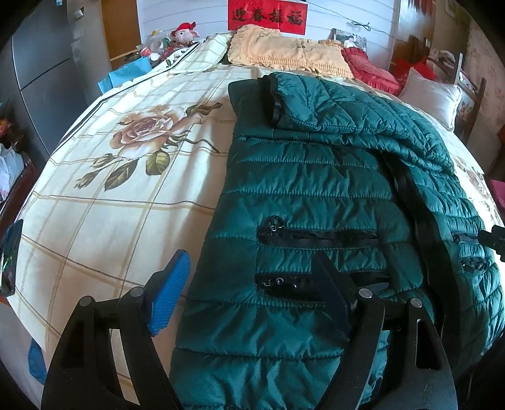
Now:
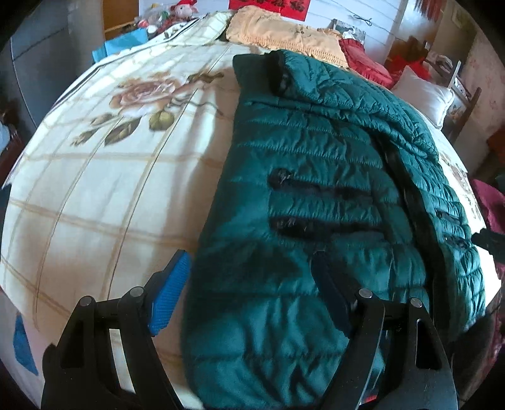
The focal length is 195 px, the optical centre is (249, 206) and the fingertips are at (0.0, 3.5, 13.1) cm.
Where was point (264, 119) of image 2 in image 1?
[258, 157]
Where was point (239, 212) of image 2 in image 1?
[224, 271]
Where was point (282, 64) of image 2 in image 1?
[274, 91]
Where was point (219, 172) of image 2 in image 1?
[211, 221]
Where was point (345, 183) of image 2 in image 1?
[347, 225]
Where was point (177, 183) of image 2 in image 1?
[169, 233]
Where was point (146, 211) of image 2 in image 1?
[141, 262]
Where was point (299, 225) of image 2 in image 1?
[289, 283]
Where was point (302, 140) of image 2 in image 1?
[298, 179]
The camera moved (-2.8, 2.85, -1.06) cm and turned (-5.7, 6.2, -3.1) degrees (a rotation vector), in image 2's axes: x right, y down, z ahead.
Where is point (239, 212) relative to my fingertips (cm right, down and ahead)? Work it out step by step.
Same point in image 1: (224, 271)
Lens distortion: small
Corrected for the turn = (224, 271) rotated by (5.7, -6.2, 3.1) degrees = (200, 249)
Disparity in x = 200 − 239 = -39 px
Pixels from centre = 200 − 249 = -49 px
Depth = (focal length × move right − pixels from centre × move ahead) / disparity = (195 × (-2.8) − (-49) × (-1.06)) / (-39) = (-546 − 51.94) / (-39) = -597.94 / (-39) = 15.3 cm
Right of the camera = (x − centre x) × depth / focal length = (239 − 249) × 15.3 / 195 = -0.8 cm
Down from the camera = (y − centre y) × depth / focal length = (212 − 206) × 15.3 / 195 = 0.5 cm
Offset = (right, down, depth) − fingertips = (-0.8, 0.5, 15.3) − (0.0, 3.5, 13.1) = (-0.8, -3.0, 2.2) cm
Between the fingers? no
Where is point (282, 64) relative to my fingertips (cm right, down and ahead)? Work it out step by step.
Same point in image 1: (274, 91)
Lens distortion: too large to triangulate
Depth by eye ≈ 21.8 cm
Right of the camera ≈ 4.6 cm
Down from the camera ≈ -19.8 cm
Offset = (right, down, depth) − fingertips = (4.6, -19.8, 21.8) − (0.0, 3.5, 13.1) = (4.6, -23.3, 8.7) cm
Between the fingers? no
